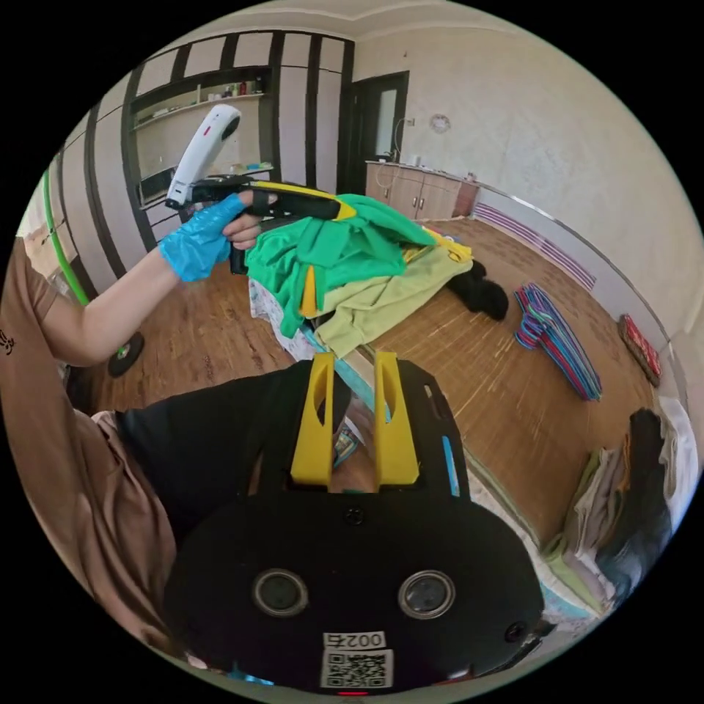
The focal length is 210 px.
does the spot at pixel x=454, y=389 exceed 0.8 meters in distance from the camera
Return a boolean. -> False
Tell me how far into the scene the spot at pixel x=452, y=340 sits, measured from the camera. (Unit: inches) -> Looks like 17.6 inches.
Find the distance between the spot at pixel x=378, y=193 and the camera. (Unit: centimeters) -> Depth: 185.2 centimeters.
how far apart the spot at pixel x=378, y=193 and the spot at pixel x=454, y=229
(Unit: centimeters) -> Just about 127.8 centimeters.
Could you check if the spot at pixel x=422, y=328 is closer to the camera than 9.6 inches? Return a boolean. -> False
